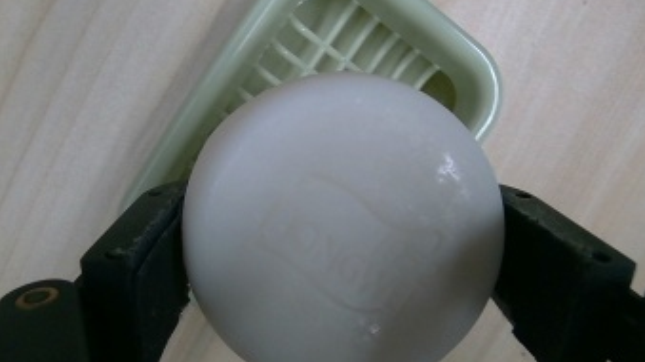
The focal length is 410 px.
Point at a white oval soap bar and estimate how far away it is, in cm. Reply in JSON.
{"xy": [343, 225], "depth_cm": 7.5}
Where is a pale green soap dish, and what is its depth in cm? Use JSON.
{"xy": [337, 18], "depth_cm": 15.0}
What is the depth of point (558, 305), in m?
0.071
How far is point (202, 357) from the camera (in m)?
0.172
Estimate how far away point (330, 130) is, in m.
0.074
